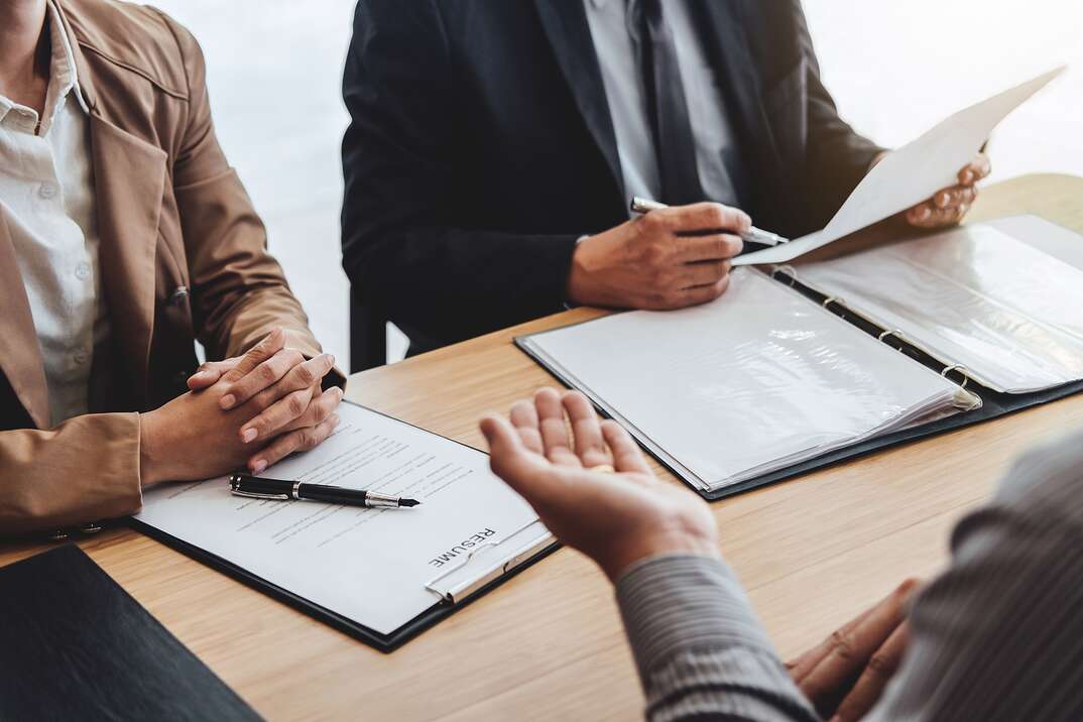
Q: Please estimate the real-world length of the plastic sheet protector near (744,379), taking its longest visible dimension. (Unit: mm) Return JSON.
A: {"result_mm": 331}
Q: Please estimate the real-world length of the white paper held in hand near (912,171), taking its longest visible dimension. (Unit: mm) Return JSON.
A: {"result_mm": 310}
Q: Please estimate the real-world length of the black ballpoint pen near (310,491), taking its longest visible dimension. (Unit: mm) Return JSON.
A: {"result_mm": 125}
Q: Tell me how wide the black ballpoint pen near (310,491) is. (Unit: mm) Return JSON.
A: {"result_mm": 10}
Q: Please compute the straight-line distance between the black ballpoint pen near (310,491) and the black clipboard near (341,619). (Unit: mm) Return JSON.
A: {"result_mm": 124}
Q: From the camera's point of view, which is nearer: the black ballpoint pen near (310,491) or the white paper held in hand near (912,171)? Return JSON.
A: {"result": "black ballpoint pen"}
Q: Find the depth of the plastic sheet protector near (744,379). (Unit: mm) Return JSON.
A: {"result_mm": 1106}
